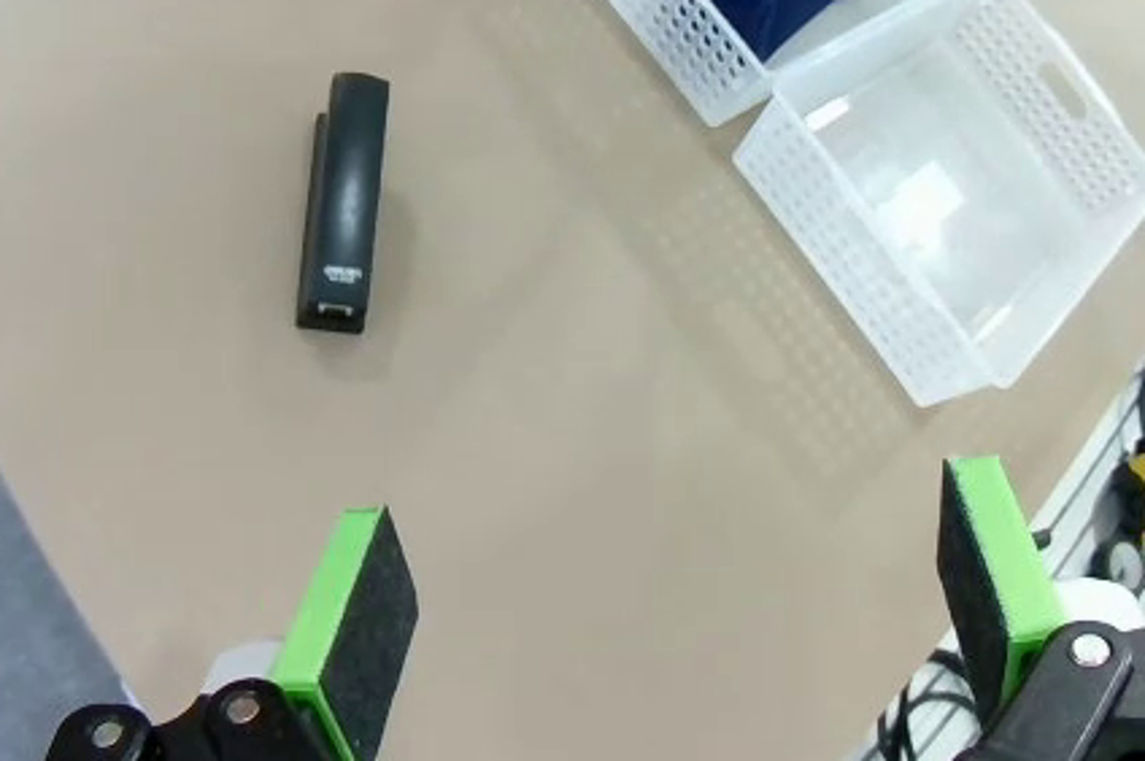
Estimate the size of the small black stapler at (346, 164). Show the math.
Actual span ≈ 12.1 cm
Endpoints: (330, 331), (355, 73)
Apparent span = √((355 − 330)² + (331 − 73)²) = 259 px
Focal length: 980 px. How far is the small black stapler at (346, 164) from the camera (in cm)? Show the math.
Depth = focal length × actual span / apparent span = 980 × 12.1 / 259 = 45.8 cm
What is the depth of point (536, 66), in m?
0.571
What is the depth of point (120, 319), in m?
0.421
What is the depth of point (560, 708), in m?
0.413
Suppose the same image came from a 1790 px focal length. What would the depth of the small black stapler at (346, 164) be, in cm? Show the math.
Depth = focal length × actual span / apparent span = 1790 × 12.1 / 259 = 83.6 cm
